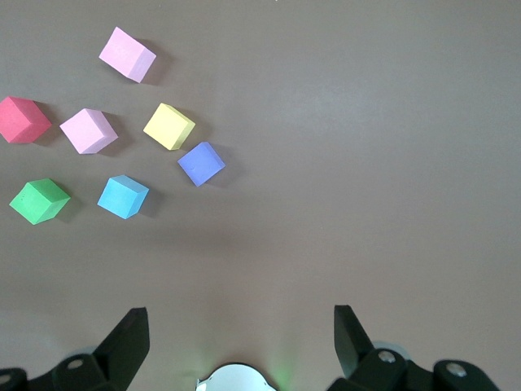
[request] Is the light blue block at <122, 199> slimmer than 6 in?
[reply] yes
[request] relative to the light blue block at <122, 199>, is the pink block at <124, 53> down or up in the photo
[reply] up
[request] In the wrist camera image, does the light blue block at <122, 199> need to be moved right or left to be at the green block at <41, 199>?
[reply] left
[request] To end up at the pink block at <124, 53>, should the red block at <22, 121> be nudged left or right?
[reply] right
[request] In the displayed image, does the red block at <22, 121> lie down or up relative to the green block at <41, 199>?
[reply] up
